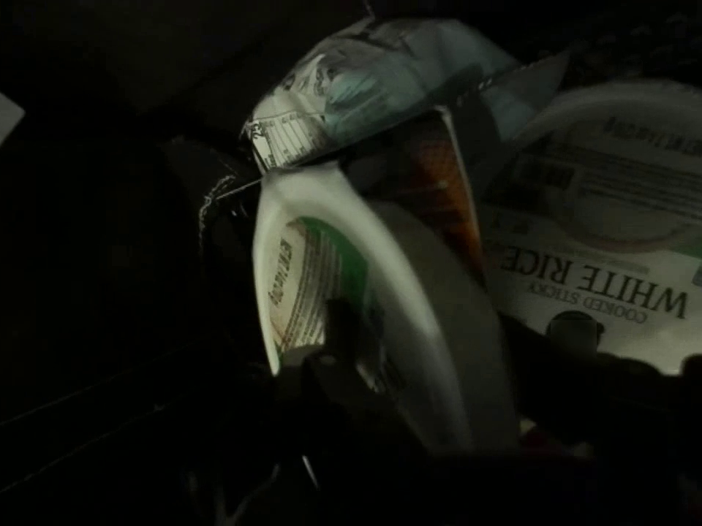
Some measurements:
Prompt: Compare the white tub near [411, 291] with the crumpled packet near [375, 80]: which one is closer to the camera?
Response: The white tub.

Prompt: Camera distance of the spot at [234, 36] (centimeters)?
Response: 19.5 cm.

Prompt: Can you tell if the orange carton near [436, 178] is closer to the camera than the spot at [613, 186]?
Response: Yep.

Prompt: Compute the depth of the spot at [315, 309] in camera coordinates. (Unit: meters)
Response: 0.175 m.

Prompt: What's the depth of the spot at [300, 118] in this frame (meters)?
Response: 0.220 m.

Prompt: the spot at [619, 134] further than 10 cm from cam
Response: Yep.

